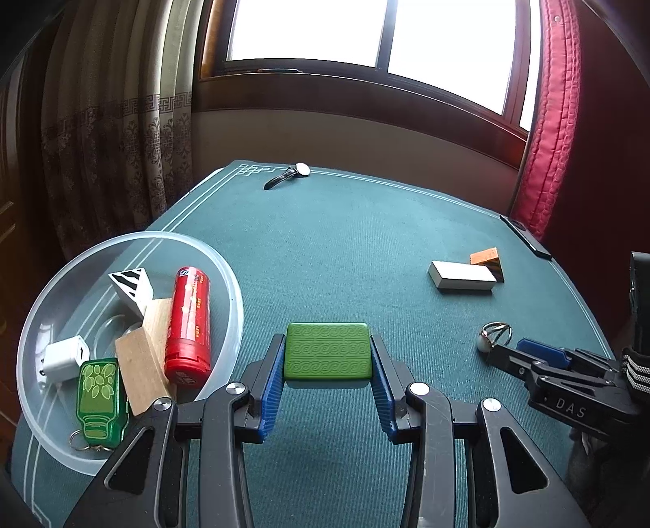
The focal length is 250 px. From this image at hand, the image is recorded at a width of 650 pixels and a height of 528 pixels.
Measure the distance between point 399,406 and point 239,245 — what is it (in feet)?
0.794

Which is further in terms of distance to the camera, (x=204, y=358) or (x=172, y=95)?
(x=172, y=95)

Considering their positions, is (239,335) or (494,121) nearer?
(239,335)

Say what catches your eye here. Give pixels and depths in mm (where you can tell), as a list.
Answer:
- green block (327, 351): 106 mm
- clear bowl (234, 284)

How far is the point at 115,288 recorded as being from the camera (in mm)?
165

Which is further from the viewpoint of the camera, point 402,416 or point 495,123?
point 495,123

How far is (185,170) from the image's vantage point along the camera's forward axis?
65.6 cm

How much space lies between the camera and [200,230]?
0.923 feet

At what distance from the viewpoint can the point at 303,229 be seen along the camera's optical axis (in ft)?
1.004

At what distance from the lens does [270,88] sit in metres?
0.542

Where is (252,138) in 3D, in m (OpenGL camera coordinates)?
(-0.215, 0.399, -0.634)

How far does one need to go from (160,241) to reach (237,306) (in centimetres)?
12.7

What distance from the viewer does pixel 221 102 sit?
564 millimetres

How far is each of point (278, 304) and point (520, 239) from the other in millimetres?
541

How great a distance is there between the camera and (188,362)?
120mm

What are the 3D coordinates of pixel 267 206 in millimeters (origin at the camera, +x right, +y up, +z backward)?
(-83, 98, -345)

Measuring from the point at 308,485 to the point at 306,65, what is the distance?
872 mm

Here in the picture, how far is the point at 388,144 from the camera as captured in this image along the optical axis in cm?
62.1
